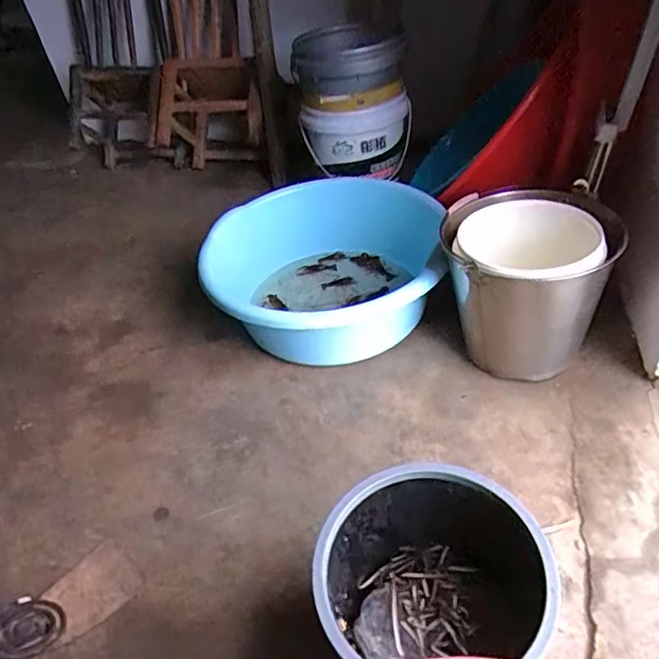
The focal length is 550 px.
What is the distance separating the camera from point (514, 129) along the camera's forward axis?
3.787 feet

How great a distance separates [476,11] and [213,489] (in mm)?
1325

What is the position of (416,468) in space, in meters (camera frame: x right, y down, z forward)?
(0.109, 0.173, 0.682)

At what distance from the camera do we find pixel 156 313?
55.87 inches

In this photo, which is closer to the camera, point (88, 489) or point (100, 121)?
point (88, 489)

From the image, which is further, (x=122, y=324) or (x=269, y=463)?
(x=122, y=324)

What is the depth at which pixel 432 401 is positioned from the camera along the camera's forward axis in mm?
1091

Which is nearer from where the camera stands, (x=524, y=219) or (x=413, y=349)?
(x=524, y=219)

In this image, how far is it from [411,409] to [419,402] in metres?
0.030

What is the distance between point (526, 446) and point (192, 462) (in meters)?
0.622

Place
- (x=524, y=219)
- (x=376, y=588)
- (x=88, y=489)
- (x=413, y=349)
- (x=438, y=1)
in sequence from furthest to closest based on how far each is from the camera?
(x=438, y=1) → (x=413, y=349) → (x=524, y=219) → (x=88, y=489) → (x=376, y=588)

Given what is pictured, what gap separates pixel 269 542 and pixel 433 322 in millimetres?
584

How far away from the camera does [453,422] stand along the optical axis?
1055 mm

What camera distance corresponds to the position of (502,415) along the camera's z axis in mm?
1053

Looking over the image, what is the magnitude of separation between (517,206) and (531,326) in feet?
0.863

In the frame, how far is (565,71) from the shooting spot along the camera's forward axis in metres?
1.098

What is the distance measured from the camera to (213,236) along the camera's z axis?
50.45 inches

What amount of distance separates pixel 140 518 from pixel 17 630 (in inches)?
9.05

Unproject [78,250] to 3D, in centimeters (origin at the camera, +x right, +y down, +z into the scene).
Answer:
(-68.7, -21.8, 149.3)

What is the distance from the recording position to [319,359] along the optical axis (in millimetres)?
1171

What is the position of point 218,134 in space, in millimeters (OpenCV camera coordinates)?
(-357, -627, 1755)

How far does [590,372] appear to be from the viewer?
3.543 feet

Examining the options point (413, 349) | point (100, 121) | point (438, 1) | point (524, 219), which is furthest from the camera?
point (100, 121)
